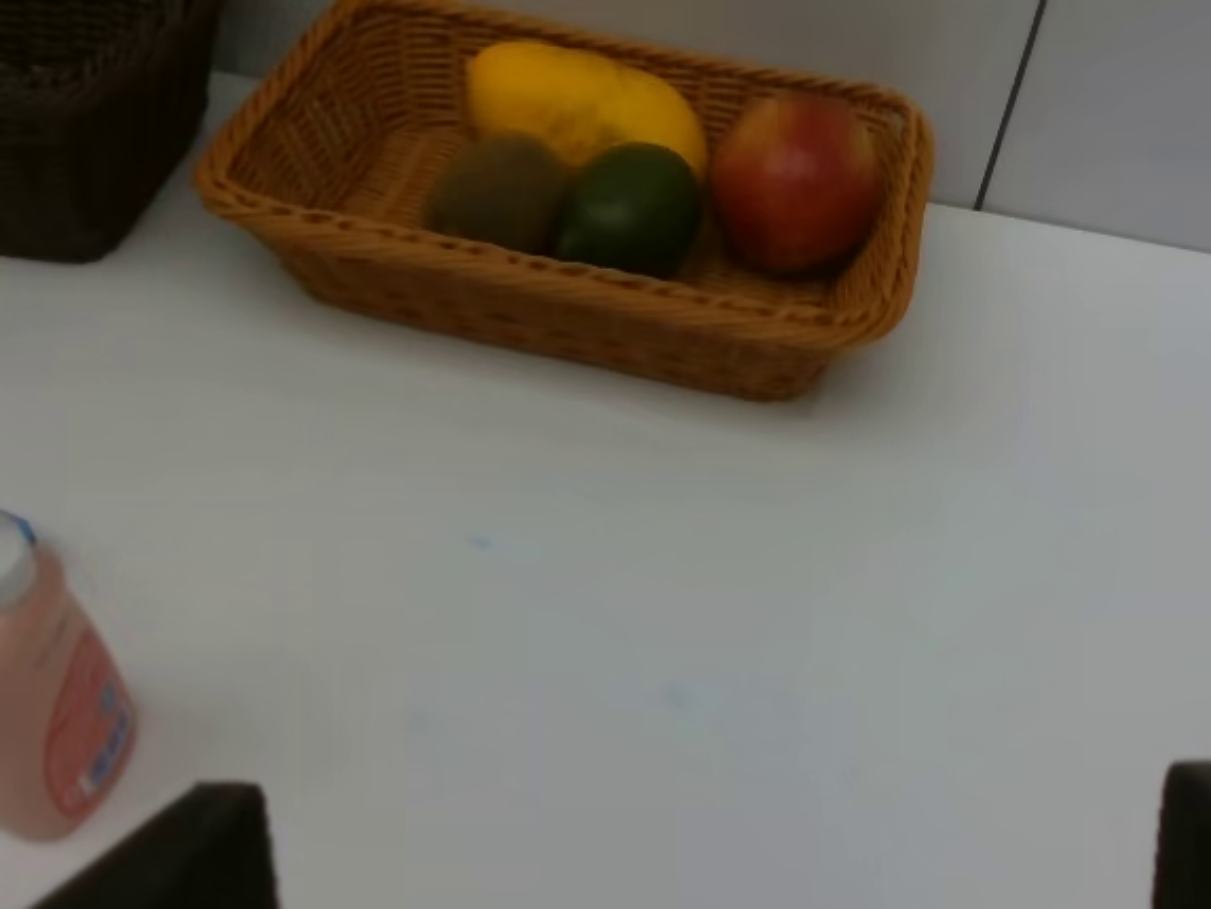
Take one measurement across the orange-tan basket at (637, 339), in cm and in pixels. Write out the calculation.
Actual size ≈ 30.3 cm
Opposite edges: (224, 122), (918, 264)
Size in the image = √((918 − 224)² + (264 − 122)²) = 708 px
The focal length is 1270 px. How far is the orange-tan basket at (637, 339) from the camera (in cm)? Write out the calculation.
Distance = focal length × actual size / size in the image = 1270 × 30.3 / 708 = 54.4 cm
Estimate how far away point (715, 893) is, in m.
0.403
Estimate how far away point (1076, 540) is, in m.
0.525
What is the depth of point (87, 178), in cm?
54.2
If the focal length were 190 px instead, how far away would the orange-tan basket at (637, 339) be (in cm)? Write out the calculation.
Distance = focal length × actual size / size in the image = 190 × 30.3 / 708 = 8.1 cm
